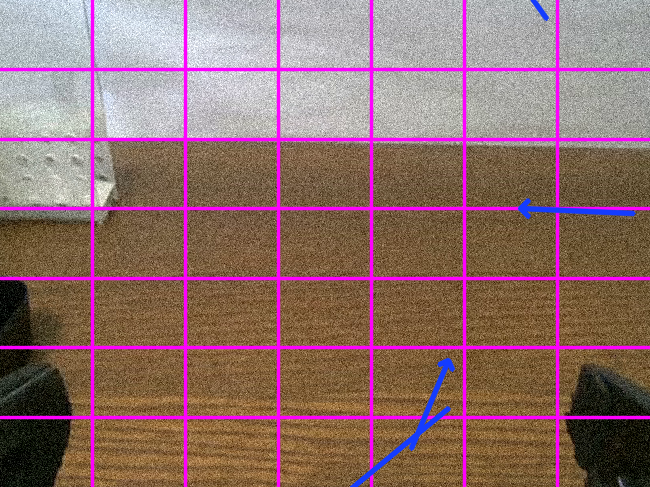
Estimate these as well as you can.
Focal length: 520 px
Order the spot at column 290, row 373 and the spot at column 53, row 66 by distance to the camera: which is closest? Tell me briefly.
The spot at column 290, row 373 sits closer.
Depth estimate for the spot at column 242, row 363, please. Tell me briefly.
It's about 328 millimetres away.
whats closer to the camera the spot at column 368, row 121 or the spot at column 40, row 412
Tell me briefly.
The spot at column 40, row 412 is nearer.
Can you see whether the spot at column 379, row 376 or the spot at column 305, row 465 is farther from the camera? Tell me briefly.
The spot at column 379, row 376 is further.
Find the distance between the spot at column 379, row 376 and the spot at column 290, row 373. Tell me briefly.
Close to 55 millimetres.
